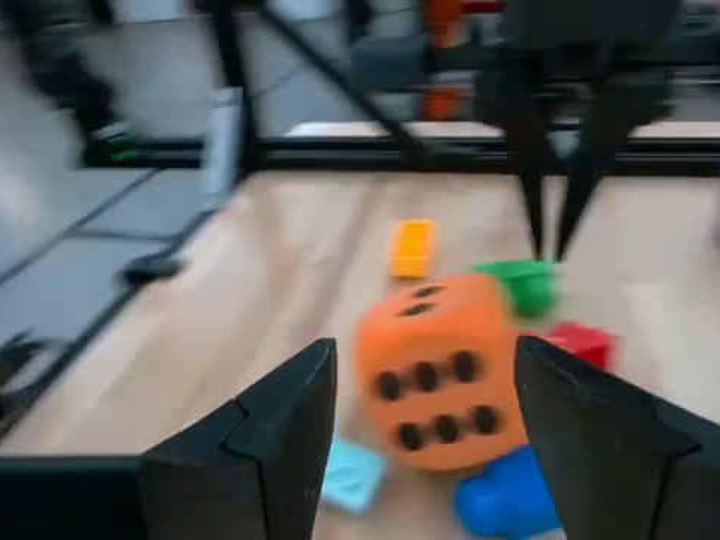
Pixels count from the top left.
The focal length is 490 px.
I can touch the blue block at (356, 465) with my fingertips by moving 2.2cm left, 13.9cm down and 11.8cm forward.
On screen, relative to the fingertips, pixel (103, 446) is lower.
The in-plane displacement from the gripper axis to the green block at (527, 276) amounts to 10.1cm right and 7.5cm down.
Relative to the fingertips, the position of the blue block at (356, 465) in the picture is lower.
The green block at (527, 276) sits 27.4cm from the gripper's fingertips.
